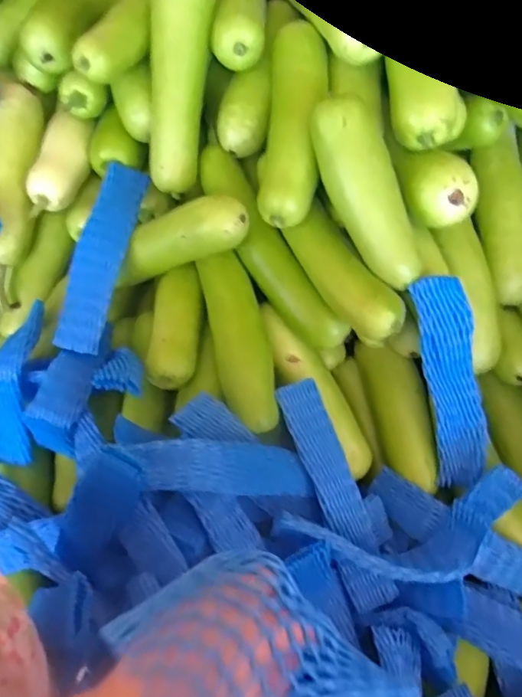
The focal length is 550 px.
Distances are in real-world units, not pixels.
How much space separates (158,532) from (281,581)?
0.591 ft

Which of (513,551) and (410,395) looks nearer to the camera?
(513,551)

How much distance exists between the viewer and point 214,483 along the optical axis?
50.3 centimetres

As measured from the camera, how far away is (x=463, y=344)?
563mm

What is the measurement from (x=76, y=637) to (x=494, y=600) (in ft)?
1.335

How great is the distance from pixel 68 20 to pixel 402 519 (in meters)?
0.683

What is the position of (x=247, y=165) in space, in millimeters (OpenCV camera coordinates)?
(-16, -214, 647)

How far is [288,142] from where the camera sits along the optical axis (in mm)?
555

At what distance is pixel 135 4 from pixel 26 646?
616 millimetres

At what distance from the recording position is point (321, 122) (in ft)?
1.763

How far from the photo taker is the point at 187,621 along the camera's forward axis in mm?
305

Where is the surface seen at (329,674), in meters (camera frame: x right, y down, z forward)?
(0.040, 0.190, 0.322)

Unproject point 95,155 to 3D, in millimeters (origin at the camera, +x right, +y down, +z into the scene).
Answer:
(-200, -232, 668)

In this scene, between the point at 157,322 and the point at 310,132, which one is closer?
the point at 310,132

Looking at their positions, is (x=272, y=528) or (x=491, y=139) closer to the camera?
(x=272, y=528)

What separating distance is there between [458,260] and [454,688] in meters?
0.435

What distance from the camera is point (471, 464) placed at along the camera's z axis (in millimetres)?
590

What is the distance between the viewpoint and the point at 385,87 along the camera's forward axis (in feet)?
1.747

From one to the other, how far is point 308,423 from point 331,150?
0.905 feet

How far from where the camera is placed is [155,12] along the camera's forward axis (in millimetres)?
583

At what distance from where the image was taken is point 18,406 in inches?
24.15
